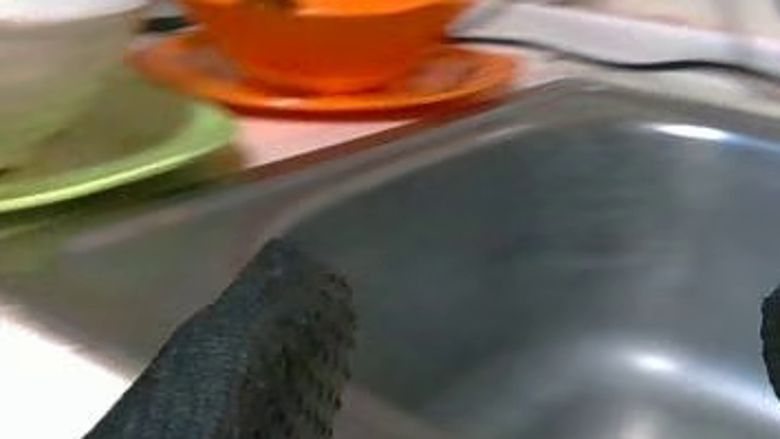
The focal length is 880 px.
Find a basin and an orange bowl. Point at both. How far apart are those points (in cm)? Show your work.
Basin: pixel (562, 257), depth ≈ 52.6 cm
Orange bowl: pixel (358, 29), depth ≈ 45.3 cm
Difference across the image ≈ 16.2 cm
Depth difference = 52.6 - 45.3 = 7.3 cm
Total distance = sqrt(difference across the image^2 + depth difference^2) = sqrt(16.2^2 + 7.3^2) = 17.8 cm
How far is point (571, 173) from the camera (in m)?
0.51
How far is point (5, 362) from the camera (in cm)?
22.4
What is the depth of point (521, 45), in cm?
65.5
